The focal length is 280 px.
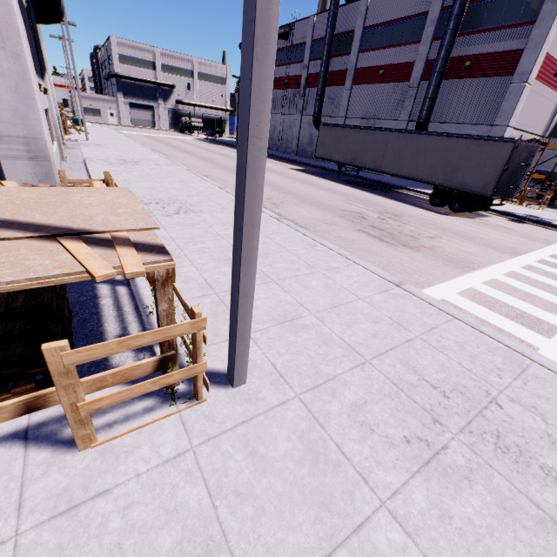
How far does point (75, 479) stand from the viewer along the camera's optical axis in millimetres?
2297

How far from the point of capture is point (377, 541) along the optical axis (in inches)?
85.5

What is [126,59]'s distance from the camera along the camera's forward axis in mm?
56094

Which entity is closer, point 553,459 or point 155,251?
point 155,251

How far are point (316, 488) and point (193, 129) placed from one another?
6726 cm

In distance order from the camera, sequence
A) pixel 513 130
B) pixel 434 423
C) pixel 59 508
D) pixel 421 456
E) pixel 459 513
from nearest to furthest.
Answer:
pixel 59 508, pixel 459 513, pixel 421 456, pixel 434 423, pixel 513 130

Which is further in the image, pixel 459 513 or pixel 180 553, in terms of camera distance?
pixel 459 513

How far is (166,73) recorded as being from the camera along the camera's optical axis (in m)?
60.5

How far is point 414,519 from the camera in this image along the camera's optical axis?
2334 mm

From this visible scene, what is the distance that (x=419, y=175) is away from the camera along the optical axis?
1767 cm

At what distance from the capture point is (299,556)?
2.04 m

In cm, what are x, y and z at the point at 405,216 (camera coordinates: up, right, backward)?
(309, 629, -1384)

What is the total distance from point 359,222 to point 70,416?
37.2 feet

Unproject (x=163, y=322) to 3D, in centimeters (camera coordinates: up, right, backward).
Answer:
(-43, -113, -273)

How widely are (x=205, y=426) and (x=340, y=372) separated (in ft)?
5.93

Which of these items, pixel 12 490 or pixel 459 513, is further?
pixel 459 513

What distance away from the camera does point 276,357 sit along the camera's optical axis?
12.5 feet

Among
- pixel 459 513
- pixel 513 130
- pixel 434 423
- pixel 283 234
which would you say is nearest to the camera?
pixel 459 513

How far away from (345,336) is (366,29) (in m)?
34.9

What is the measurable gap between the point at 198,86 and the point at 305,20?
40407 millimetres

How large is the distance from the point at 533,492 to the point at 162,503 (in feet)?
11.1

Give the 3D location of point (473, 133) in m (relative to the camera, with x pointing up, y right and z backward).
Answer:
(11.19, 15.03, -21.52)

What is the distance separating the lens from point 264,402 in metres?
3.16
